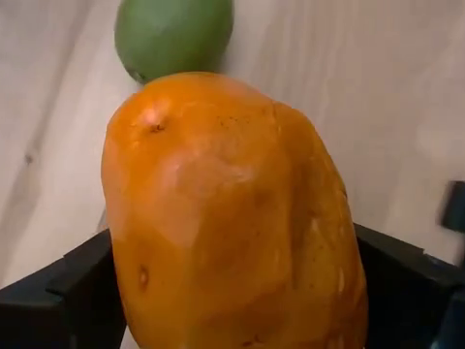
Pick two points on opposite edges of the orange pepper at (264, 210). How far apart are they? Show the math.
Real size: about 5.8 cm
Endpoints: (107, 210), (349, 210)
Size in pixels = 349 - 107 = 242 px
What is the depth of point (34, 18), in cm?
15.3
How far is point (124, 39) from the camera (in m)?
0.119
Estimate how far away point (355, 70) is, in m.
0.159
